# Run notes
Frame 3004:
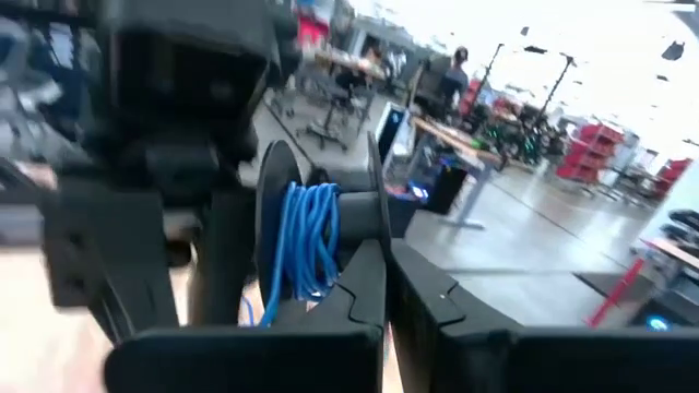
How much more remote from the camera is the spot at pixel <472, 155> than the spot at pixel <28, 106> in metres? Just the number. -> 1.032
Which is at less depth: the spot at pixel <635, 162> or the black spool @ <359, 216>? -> black spool @ <359, 216>
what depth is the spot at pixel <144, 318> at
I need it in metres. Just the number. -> 0.103
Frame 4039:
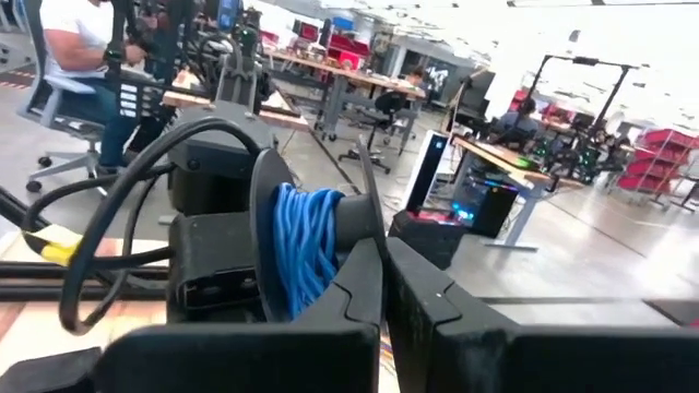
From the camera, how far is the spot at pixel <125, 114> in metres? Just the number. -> 1.869
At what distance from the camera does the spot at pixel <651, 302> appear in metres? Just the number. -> 2.828
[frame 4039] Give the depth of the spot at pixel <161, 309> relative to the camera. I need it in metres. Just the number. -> 0.591
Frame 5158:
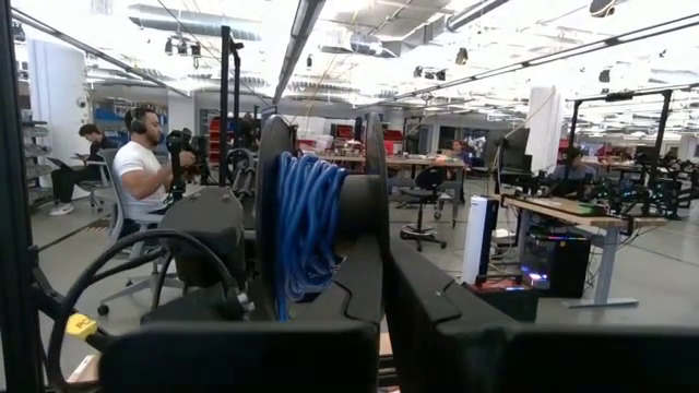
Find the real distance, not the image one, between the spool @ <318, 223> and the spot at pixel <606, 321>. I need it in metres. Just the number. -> 3.089
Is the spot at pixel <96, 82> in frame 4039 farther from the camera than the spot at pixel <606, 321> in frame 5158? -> no
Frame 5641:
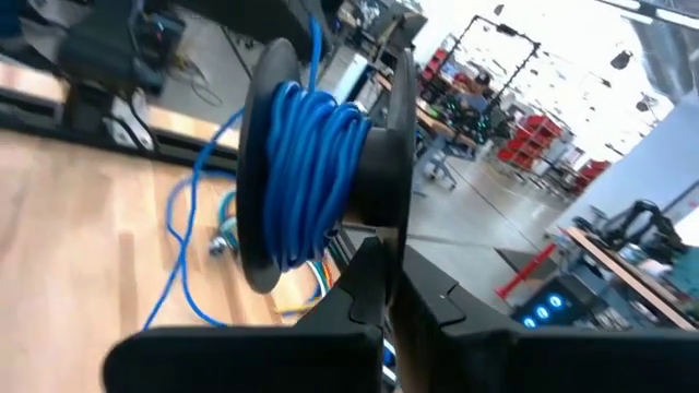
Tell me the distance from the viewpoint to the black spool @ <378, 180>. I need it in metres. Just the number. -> 0.102
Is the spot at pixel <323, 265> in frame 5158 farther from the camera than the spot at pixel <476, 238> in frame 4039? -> no
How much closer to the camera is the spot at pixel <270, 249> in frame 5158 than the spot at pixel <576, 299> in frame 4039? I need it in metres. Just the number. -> 2.484
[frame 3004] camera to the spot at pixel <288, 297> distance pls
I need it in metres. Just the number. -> 0.128
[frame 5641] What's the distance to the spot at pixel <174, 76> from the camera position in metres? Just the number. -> 2.650
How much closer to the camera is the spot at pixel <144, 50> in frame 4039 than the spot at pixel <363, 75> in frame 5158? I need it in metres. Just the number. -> 3.229
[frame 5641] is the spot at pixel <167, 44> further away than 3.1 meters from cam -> no
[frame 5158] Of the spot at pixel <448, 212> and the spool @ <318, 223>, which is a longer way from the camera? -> spot at pixel <448, 212>
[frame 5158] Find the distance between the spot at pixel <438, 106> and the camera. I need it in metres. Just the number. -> 5.087
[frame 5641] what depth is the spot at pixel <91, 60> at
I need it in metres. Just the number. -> 0.436
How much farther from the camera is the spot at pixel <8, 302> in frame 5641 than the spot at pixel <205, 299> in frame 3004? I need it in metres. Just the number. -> 0.174
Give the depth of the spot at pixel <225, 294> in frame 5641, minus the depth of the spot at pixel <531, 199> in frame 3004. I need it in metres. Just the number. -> -4.545
